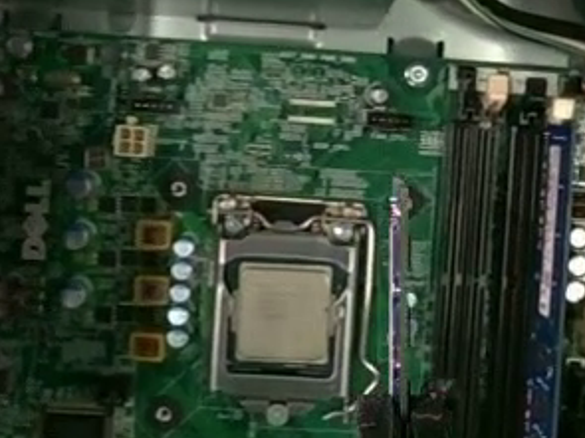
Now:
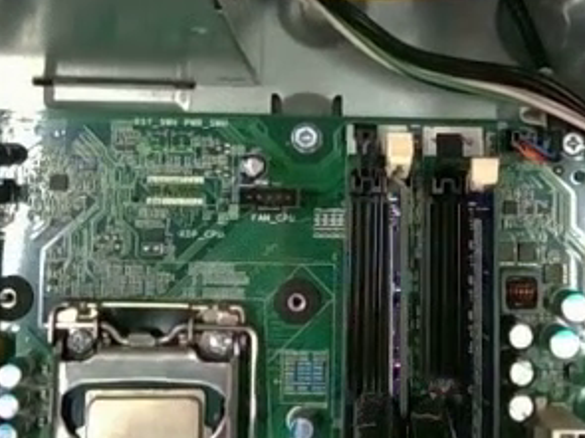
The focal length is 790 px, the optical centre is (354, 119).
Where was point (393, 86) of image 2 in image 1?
[485, 35]
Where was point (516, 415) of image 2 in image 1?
[572, 298]
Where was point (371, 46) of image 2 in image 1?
[475, 4]
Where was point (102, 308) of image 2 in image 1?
[253, 200]
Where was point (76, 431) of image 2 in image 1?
[233, 292]
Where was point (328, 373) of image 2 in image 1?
[427, 259]
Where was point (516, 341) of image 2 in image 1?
[575, 241]
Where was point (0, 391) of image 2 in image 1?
[176, 259]
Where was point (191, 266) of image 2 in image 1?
[322, 171]
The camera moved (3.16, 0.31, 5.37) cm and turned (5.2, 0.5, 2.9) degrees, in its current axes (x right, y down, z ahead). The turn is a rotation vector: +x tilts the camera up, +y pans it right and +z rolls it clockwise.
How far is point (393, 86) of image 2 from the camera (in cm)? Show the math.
Same point in image 1: (485, 35)
Lens distortion: small
With the camera's turn undone = (485, 35) rotated by (-5.2, -0.5, -2.9) degrees = (475, 101)
Disparity in x = 475 - 393 = 82 px
Pixels from centre = 475 - 354 = 121 px
Depth = (focal length * move right - pixels from centre * move ahead) / disparity = (790 * 3.16 - 121 * 5.37) / 82 = (2496.4 - 649.77) / 82 = 1846.63 / 82 = 22.5 cm
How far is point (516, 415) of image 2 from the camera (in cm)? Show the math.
Same point in image 1: (572, 298)
Lens distortion: small
With the camera's turn undone = (572, 298) rotated by (-5.2, -0.5, -2.9) degrees = (581, 363)
Disparity in x = 581 - 516 = 65 px
Pixels from centre = 581 - 354 = 227 px
Depth = (focal length * move right - pixels from centre * move ahead) / disparity = (790 * 3.16 - 227 * 5.37) / 65 = (2496.4 - 1218.99) / 65 = 1277.41 / 65 = 19.7 cm
